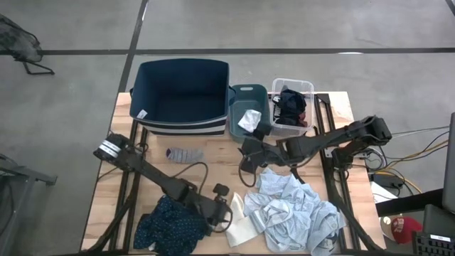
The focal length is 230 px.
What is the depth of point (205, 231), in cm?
77.8
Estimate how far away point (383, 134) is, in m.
0.661
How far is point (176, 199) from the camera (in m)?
0.735
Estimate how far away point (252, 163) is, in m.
0.813
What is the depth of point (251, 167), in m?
0.813
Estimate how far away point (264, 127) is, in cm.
80.4
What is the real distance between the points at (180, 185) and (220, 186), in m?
0.169
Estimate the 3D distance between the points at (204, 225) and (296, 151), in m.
0.414
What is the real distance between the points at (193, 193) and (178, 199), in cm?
5.1
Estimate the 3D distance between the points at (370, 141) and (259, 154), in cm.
32.4
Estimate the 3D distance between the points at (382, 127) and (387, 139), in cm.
3.7
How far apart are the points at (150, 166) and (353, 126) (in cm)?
61.3
